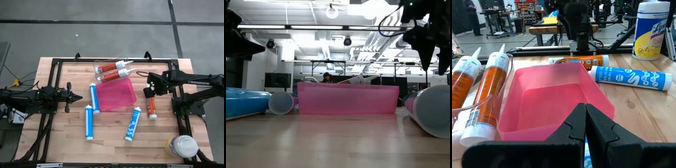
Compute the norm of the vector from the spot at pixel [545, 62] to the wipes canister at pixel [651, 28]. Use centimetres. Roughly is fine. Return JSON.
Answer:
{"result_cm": 45}
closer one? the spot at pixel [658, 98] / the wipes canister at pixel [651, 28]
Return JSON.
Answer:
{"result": "spot at pixel [658, 98]"}
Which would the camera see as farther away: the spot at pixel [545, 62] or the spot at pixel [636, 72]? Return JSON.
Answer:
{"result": "spot at pixel [545, 62]"}
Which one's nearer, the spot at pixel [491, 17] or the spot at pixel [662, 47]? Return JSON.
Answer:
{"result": "spot at pixel [662, 47]"}
